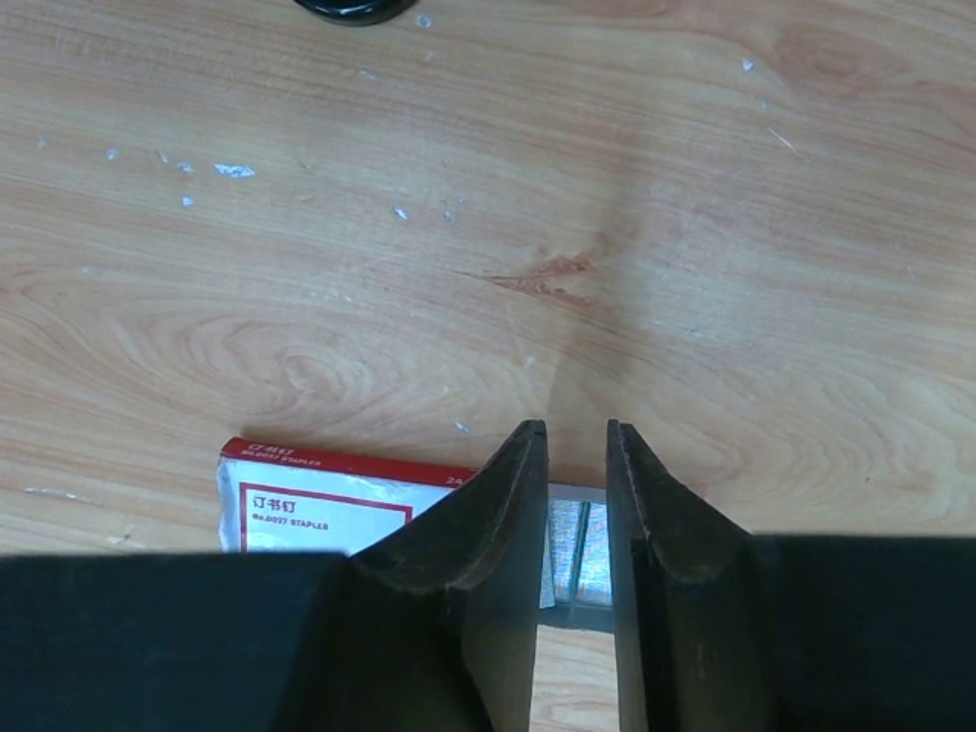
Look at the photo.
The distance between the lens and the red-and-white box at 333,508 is 0.160 meters.
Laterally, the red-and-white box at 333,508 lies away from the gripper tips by 0.054 meters left.
